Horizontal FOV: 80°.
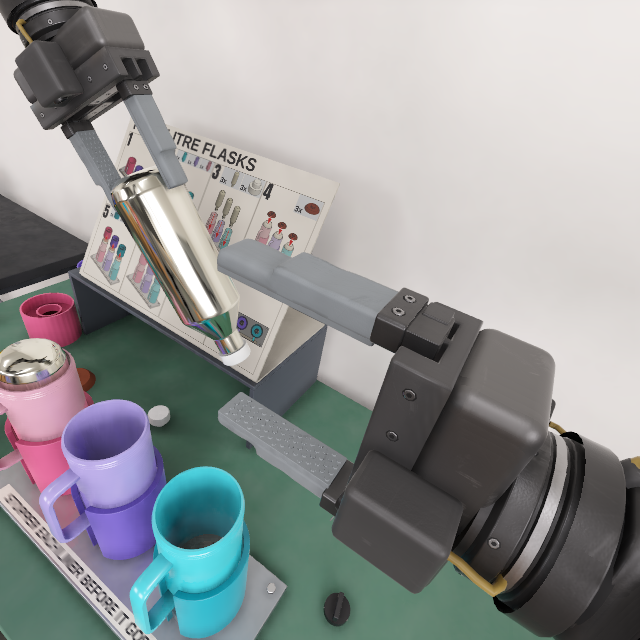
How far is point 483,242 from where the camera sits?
521mm

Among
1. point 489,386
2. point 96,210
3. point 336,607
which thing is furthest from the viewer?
point 96,210

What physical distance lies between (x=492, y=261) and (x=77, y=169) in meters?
1.013

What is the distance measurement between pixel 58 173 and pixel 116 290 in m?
0.613

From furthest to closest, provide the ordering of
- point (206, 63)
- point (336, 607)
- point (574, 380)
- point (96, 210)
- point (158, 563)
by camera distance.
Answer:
point (96, 210) → point (206, 63) → point (574, 380) → point (336, 607) → point (158, 563)

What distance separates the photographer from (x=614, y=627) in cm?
11.7

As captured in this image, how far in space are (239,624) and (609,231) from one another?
24.64 inches

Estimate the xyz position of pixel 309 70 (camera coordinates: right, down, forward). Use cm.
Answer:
(-1.5, -36.0, 54.5)

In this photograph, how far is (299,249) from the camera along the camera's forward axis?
52.6 cm

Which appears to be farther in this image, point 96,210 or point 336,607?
point 96,210

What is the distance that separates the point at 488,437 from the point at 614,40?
474 mm

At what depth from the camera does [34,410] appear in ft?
1.407

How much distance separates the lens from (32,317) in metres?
0.700

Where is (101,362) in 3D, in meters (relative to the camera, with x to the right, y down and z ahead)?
(-0.425, 0.083, 0.736)

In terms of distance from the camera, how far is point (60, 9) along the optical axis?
0.935ft

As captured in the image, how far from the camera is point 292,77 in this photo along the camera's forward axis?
1.848ft

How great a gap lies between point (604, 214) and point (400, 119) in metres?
0.275

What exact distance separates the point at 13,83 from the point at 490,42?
113.3 centimetres

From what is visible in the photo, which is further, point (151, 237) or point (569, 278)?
point (569, 278)

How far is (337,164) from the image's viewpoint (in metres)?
0.585

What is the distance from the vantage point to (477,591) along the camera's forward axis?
1.681 ft

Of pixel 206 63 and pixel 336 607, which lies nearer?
pixel 336 607

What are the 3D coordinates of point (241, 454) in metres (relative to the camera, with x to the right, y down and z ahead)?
(-0.129, 0.222, 0.623)
